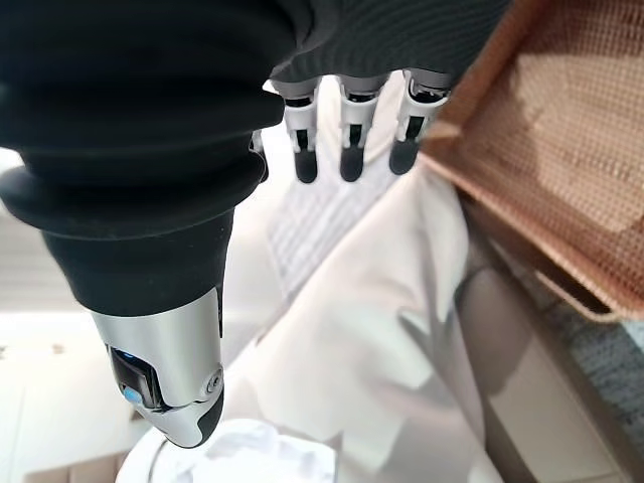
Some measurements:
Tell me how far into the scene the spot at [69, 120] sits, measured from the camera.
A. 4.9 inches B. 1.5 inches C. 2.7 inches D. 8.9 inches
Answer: B
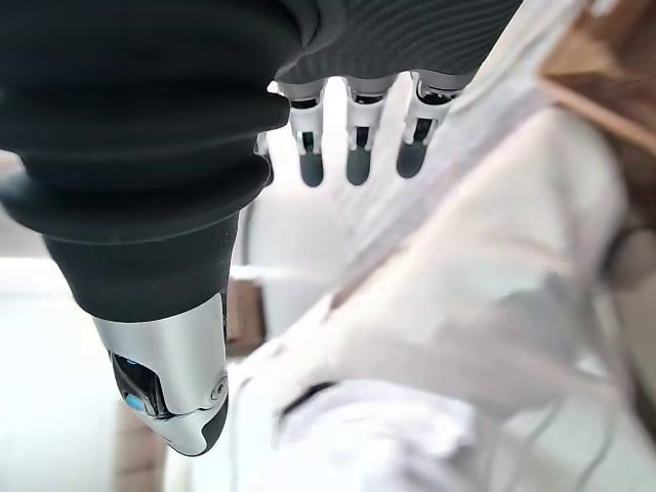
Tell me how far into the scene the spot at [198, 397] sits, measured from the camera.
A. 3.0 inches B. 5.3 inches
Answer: A
